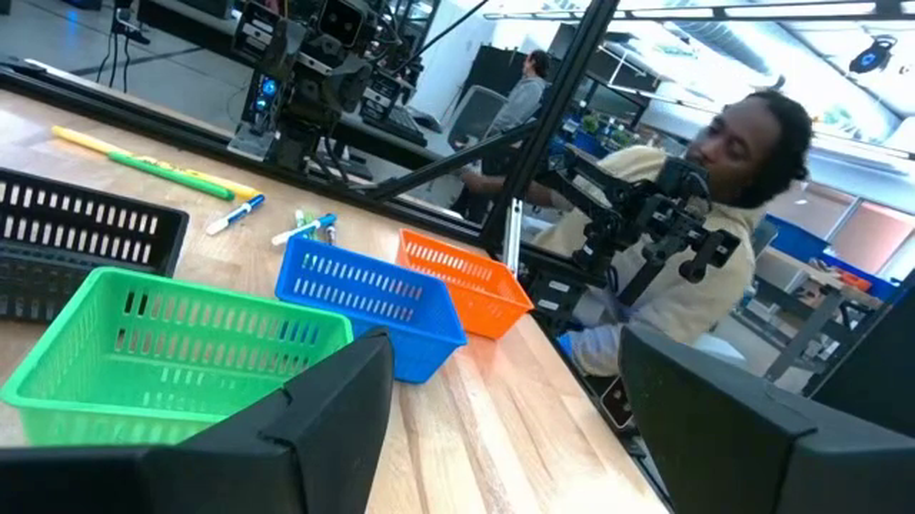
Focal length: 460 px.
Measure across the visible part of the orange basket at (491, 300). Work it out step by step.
Physical span: about 15.3 cm
Edge pixels: (420, 234), (512, 324)
Span in pixels = sqrt((512 - 420)^2 + (324 - 234)^2) = 129 px
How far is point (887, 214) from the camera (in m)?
3.45
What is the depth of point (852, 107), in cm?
361.0
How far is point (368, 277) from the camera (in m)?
0.41
